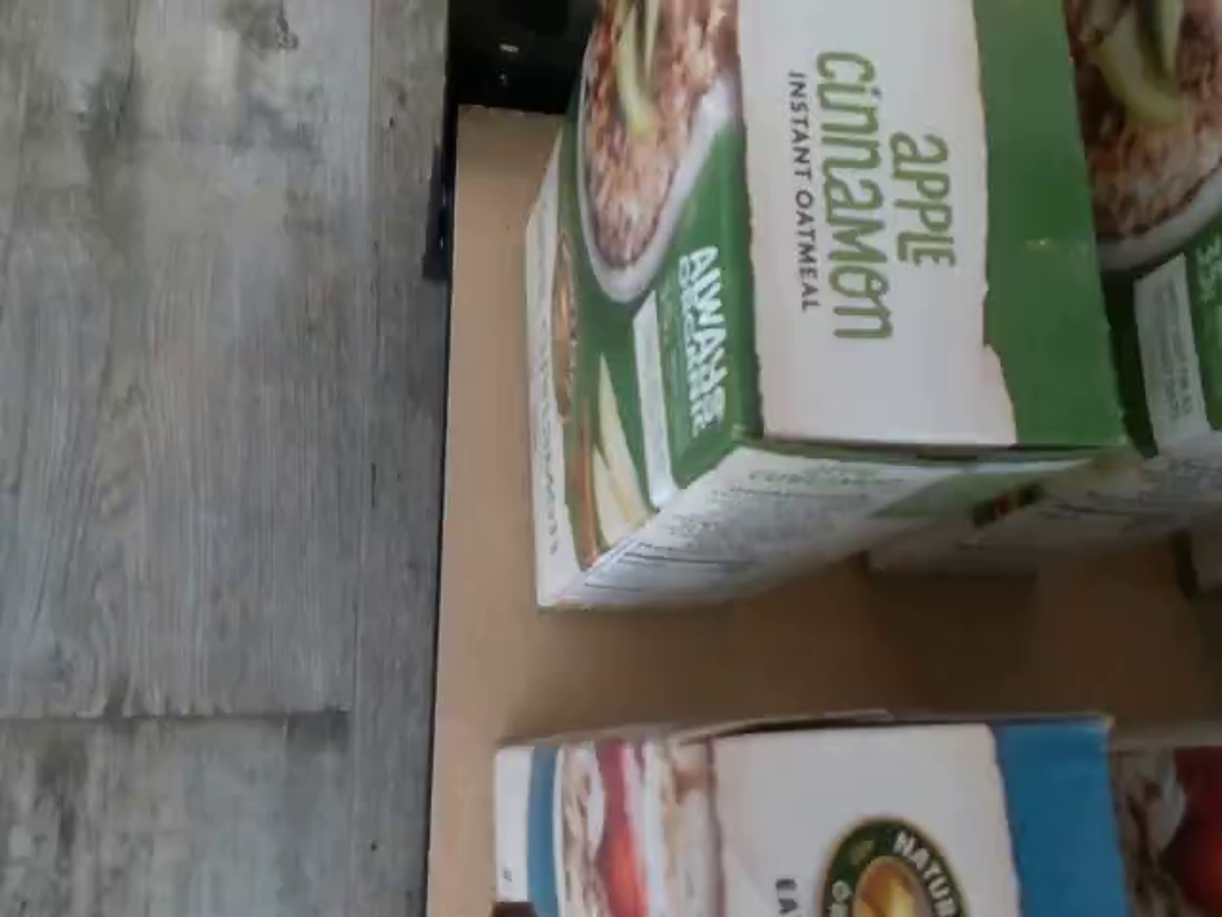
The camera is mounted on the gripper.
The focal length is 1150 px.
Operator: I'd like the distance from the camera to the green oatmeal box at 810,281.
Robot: 17.6 centimetres
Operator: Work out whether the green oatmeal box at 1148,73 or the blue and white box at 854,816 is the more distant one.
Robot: The green oatmeal box
